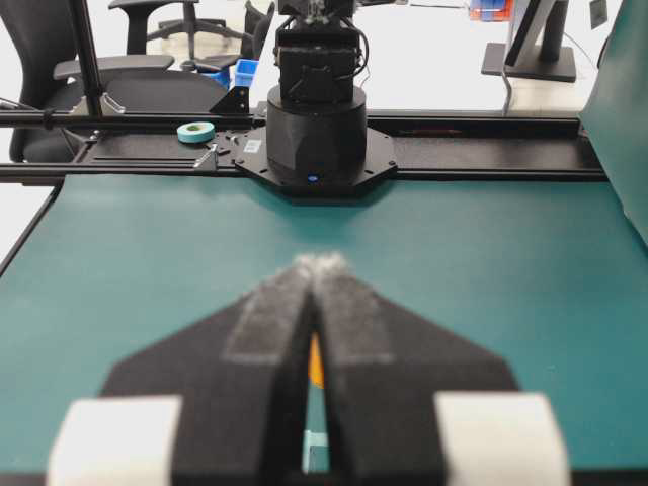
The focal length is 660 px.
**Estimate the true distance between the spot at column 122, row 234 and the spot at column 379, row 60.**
About 74 cm apart.

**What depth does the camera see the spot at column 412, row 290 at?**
The camera is 63 cm from the spot at column 412, row 290.

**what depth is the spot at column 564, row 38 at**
It's about 143 cm away.

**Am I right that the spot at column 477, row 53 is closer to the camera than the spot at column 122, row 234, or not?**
Nope

